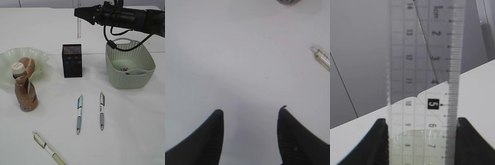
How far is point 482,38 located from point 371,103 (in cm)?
67.1

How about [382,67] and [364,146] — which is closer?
[364,146]

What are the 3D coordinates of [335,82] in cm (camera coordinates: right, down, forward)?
(-34.0, 0.2, 113.4)

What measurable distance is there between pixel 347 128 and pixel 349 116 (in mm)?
504

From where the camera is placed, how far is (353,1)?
1.041 m

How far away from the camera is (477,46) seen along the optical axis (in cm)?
131.5

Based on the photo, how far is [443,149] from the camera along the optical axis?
0.112 metres

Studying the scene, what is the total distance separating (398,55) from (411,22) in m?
0.015

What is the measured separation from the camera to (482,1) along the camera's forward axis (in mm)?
1299

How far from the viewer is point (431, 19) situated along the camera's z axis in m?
0.100

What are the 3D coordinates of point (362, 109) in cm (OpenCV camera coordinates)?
(-23.7, 12.5, 120.7)

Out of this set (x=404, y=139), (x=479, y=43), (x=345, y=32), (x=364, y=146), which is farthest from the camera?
(x=479, y=43)

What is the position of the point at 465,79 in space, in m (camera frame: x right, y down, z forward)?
(0.167, -0.008, 0.782)

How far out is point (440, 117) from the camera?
4.28 inches

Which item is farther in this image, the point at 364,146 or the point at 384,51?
the point at 384,51

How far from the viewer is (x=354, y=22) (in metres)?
1.068

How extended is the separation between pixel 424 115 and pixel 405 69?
0.022 metres

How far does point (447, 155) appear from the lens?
0.112 metres

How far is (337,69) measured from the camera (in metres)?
1.119

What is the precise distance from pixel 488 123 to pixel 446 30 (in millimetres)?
478

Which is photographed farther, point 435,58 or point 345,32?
point 345,32

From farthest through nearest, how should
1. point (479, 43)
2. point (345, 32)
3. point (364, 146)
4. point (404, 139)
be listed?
point (479, 43) > point (345, 32) > point (404, 139) > point (364, 146)

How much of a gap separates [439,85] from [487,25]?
134.4 centimetres
